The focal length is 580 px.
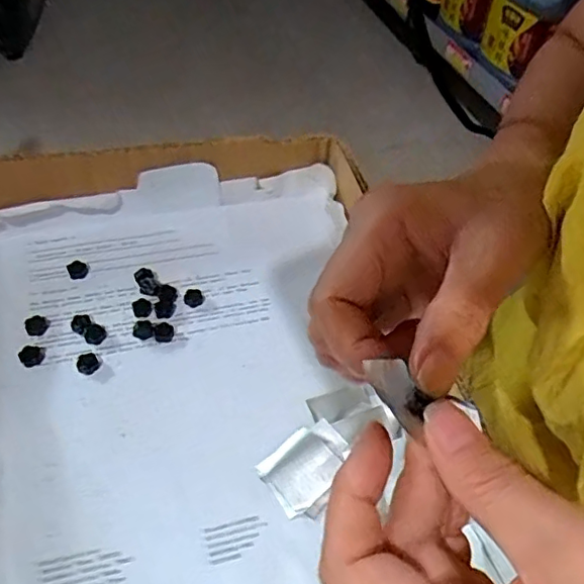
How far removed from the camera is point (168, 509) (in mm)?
285

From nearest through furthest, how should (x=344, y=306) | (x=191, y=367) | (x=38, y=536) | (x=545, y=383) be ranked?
(x=344, y=306)
(x=545, y=383)
(x=38, y=536)
(x=191, y=367)

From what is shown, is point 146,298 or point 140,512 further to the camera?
point 146,298

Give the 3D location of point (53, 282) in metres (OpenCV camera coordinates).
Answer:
(-0.149, -0.006, 0.363)

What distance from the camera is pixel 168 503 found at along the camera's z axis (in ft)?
0.943

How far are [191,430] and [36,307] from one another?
0.122 m

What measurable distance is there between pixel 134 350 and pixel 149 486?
0.259 feet

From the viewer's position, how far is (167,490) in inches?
11.48

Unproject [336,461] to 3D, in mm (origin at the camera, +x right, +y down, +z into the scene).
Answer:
(24, 89, 307)

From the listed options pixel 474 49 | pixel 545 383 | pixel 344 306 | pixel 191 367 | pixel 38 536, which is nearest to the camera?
pixel 344 306

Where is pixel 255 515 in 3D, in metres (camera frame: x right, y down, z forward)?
(-0.018, 0.110, 0.288)

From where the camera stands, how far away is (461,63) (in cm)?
113.2

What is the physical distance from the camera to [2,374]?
0.316m

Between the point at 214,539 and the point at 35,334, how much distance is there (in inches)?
6.08

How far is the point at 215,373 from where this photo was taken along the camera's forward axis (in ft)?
1.100

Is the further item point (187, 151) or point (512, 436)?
point (187, 151)

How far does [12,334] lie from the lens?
0.331 meters

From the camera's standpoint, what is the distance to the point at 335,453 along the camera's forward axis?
0.309 m

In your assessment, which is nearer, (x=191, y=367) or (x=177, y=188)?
(x=191, y=367)

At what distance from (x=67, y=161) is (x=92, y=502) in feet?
0.667

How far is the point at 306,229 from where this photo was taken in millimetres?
414

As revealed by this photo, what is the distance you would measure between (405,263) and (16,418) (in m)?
0.219

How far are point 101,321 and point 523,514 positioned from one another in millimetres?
263
